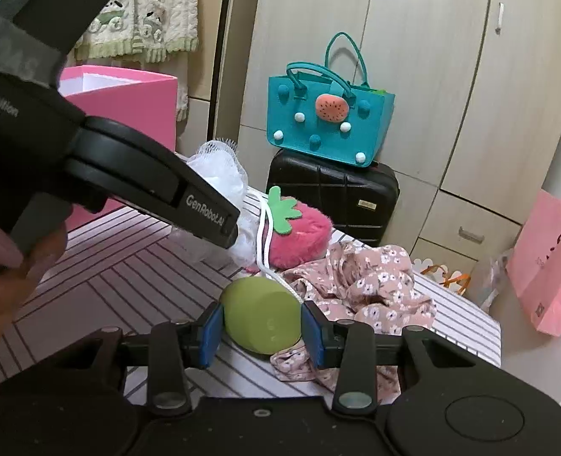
In the actual world, the smooth green sponge at pixel column 262, row 316 is how far from the point at column 211, row 382? -> about 49 mm
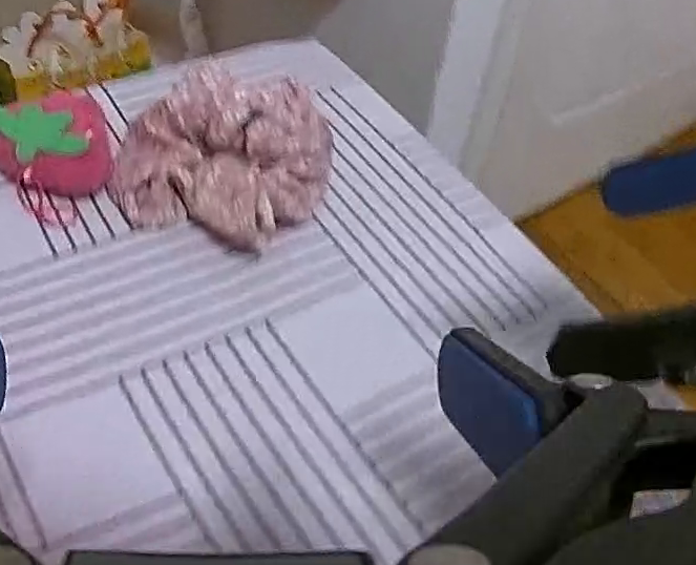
In the actual world, the red strawberry plush at pixel column 51, row 147 is how far from the pink floral scrunchie at pixel column 228, row 165? -> about 86 mm
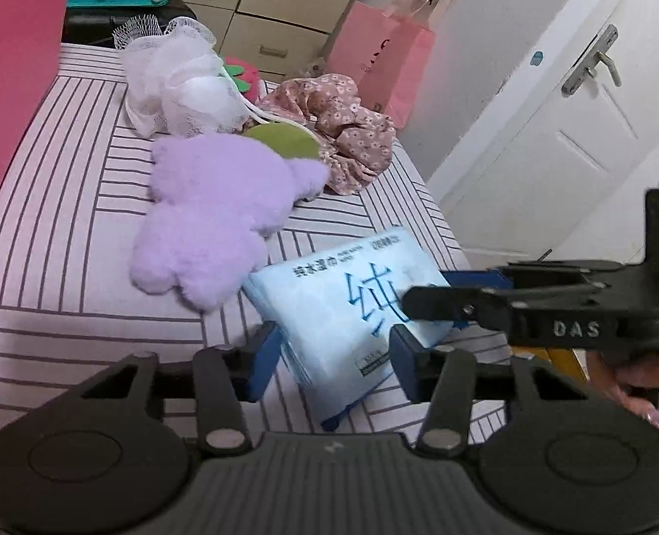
In the actual world, the white door at pixel column 589, row 104 is how far from the purple plush toy at pixel column 213, row 227? -> about 984 mm
